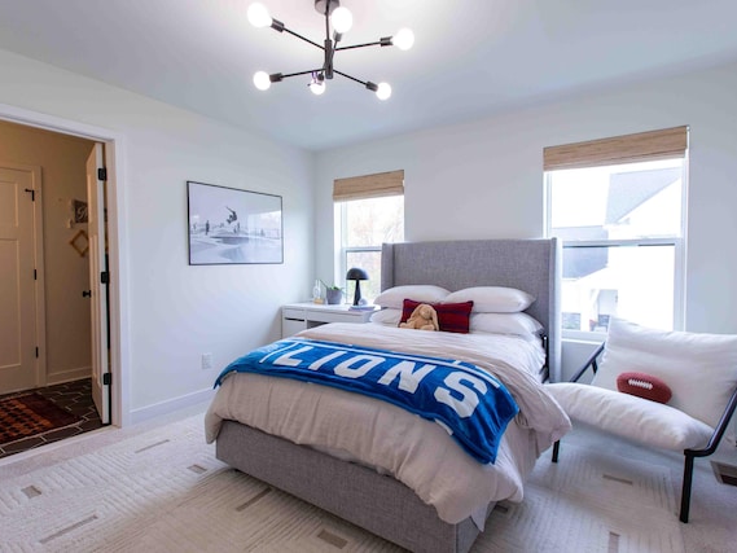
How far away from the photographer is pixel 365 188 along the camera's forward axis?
414 cm

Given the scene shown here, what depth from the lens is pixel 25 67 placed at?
2.45m

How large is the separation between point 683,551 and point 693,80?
9.06ft

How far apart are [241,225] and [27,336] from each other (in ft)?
7.63

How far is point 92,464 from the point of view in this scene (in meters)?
2.38

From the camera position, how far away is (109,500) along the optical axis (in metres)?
2.02

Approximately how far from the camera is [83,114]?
270 centimetres

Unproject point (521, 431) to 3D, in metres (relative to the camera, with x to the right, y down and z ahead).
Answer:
(0.71, 0.72, 1.83)

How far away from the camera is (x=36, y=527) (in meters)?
1.82

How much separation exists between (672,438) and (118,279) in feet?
11.4

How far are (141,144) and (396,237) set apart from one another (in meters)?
2.35

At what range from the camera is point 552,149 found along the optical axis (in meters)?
3.12

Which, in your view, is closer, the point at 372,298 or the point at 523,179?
the point at 523,179

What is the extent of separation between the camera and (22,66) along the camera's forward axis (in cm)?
244

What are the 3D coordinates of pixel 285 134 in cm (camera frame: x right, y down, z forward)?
(-81, -139, 388)

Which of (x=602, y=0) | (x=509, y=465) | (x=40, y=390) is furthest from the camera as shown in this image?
(x=40, y=390)

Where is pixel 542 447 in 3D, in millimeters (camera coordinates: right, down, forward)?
(881, 866, 1997)

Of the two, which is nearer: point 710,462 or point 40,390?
point 710,462

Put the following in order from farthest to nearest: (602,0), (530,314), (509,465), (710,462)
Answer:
(530,314), (710,462), (602,0), (509,465)

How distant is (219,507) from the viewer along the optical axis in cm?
195

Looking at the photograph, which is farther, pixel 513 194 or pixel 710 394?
pixel 513 194

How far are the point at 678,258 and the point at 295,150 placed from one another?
358 cm

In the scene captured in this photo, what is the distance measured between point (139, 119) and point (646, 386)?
12.7 ft
